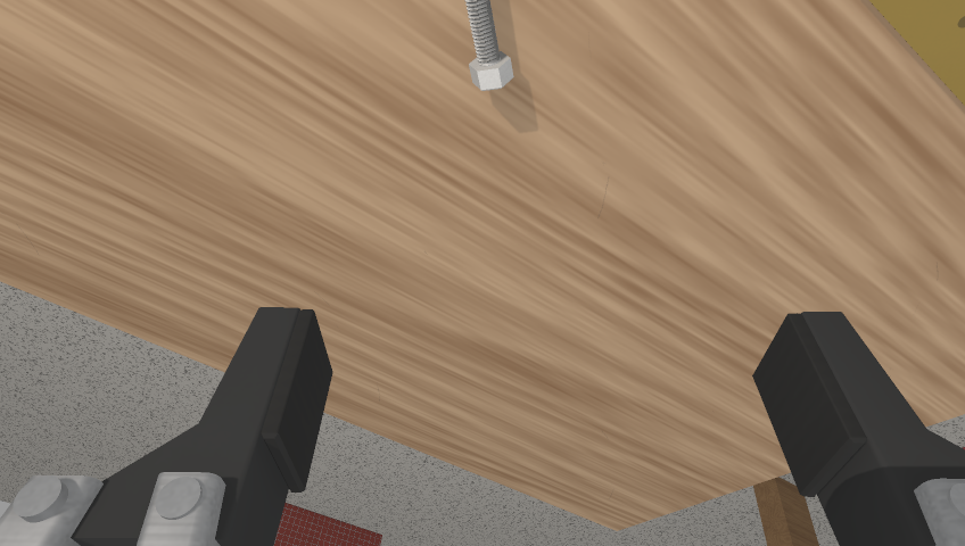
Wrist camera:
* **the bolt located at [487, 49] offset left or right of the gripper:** Left by 0.9 centimeters
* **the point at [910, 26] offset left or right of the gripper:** Right by 12.0 centimeters
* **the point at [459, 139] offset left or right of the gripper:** Left by 2.0 centimeters
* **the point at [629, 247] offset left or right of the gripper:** Right by 5.4 centimeters
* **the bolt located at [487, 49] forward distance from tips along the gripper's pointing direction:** 12.6 centimeters
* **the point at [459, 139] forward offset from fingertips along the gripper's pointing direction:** 13.8 centimeters
